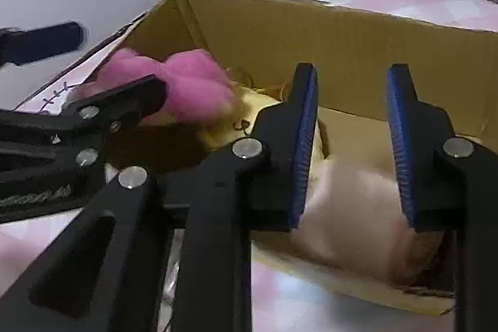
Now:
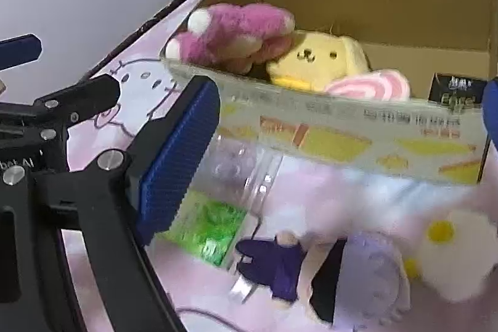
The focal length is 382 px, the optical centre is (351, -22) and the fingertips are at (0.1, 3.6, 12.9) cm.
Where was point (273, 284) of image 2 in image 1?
out of view
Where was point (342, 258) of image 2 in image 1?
out of view
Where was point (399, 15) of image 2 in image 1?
[369, 86]
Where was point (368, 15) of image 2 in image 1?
[334, 79]
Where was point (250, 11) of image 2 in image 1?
[172, 70]
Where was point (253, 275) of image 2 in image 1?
out of view
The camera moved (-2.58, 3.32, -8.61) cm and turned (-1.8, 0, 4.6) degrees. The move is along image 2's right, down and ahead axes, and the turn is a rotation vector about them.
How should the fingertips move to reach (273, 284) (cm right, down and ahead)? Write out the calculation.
In image 1: out of view, so can't triangulate
Estimated depth ≈ 18.0 cm
Right of the camera ≈ -4.9 cm
Down from the camera ≈ 19.3 cm
From the fingertips = (right, down, depth) - fingertips = (-4.9, 19.3, 18.0) - (0.1, 3.6, 12.9) = (-5.0, 15.7, 5.1) cm
If I closed now, would that point be between the fingertips? no
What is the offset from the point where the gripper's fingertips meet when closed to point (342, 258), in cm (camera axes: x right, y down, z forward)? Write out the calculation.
In image 1: out of view, so can't triangulate
Estimated depth ≈ 18.3 cm
Right of the camera ≈ -0.5 cm
Down from the camera ≈ 16.7 cm
From the fingertips = (right, down, depth) - fingertips = (-0.5, 16.7, 18.3) - (0.1, 3.6, 12.9) = (-0.6, 13.1, 5.4) cm
If I closed now, would that point be between the fingertips? no
